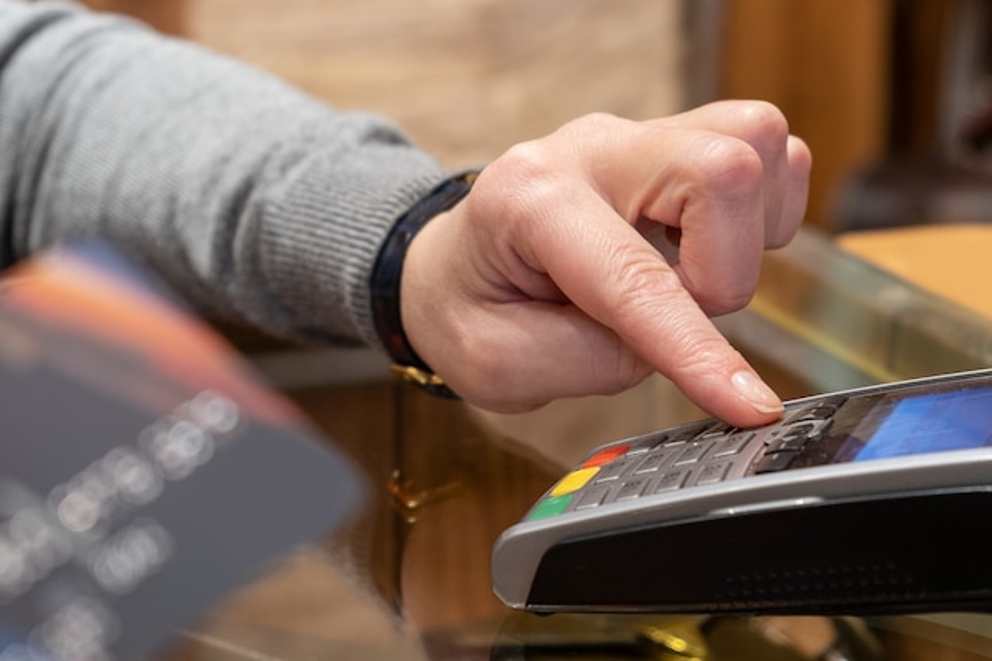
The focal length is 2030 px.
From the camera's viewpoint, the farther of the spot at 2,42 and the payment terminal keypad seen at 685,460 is the spot at 2,42.
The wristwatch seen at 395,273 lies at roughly 59.5 cm from the camera.
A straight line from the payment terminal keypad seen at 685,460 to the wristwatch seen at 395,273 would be 14.5 cm long.
